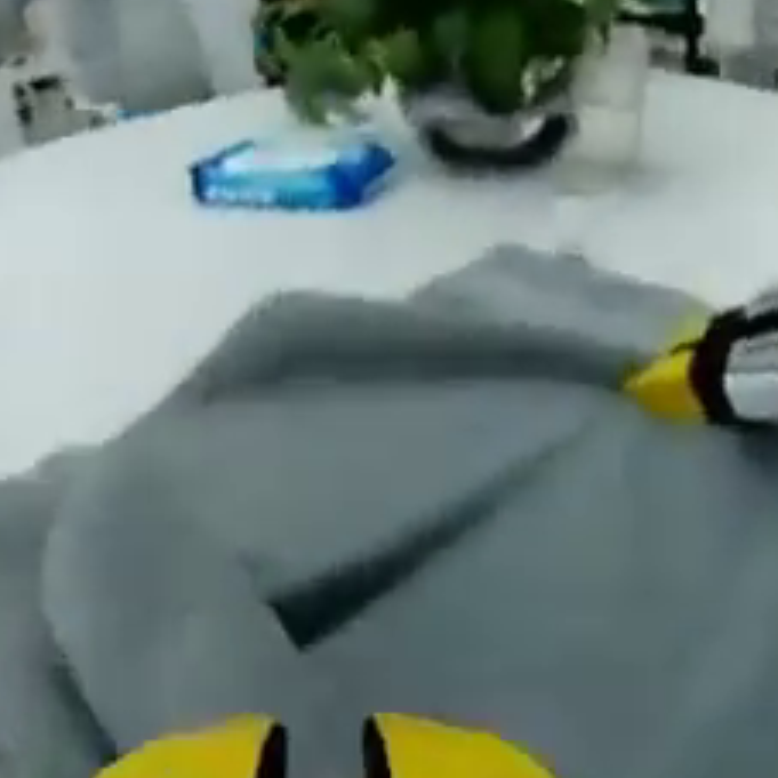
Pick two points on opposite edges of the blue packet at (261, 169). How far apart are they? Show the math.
Actual size ≈ 18.1 cm
Edge pixels: (190, 169), (392, 169)
Size in pixels = 392 - 190 = 202 px
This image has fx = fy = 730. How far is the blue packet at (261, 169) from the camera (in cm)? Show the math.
Distance = focal length * actual size / size in pixels = 730 * 18.1 / 202 = 65.4 cm
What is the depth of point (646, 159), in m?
0.723
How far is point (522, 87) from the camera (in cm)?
57.3
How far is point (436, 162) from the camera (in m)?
0.708
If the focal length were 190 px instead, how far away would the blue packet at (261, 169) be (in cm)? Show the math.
Distance = focal length * actual size / size in pixels = 190 * 18.1 / 202 = 17.0 cm
